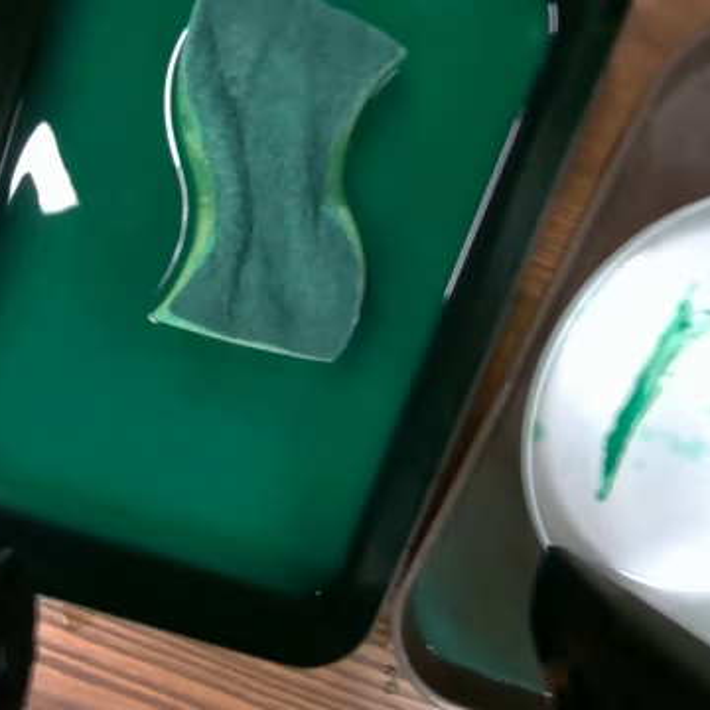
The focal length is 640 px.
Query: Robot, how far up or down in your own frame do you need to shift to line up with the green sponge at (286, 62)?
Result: Up 6.7 cm.
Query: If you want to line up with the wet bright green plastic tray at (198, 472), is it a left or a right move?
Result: Left.
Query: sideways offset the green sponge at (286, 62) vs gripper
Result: Right 0.1 cm.
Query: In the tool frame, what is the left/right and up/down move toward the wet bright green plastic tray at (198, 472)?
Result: Left 3.4 cm, then down 7.9 cm.
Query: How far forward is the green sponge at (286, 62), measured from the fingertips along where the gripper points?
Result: 15.0 cm.
